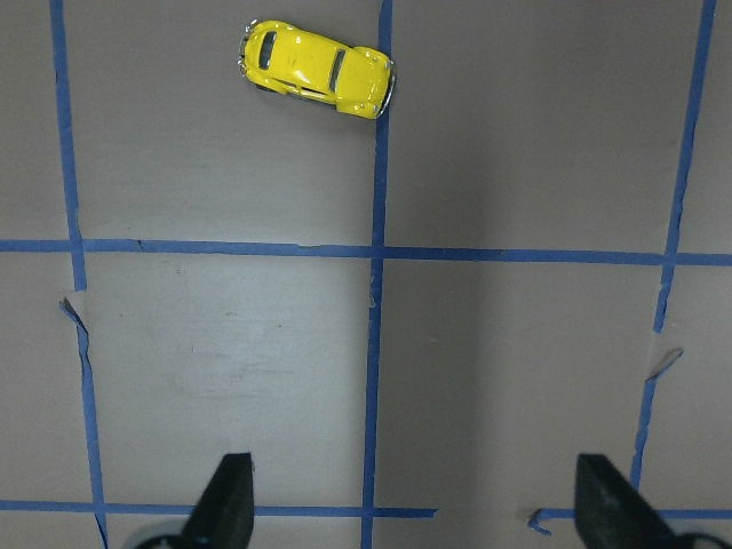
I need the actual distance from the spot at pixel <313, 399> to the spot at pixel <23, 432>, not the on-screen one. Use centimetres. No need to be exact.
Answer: 26 cm
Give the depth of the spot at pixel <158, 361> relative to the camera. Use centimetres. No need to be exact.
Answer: 45 cm
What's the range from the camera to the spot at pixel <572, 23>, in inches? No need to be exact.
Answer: 16 in
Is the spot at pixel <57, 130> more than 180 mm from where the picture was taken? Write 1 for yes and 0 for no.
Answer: 1
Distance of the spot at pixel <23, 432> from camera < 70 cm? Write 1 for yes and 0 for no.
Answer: 1
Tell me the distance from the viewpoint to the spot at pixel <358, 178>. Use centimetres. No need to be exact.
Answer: 42 cm
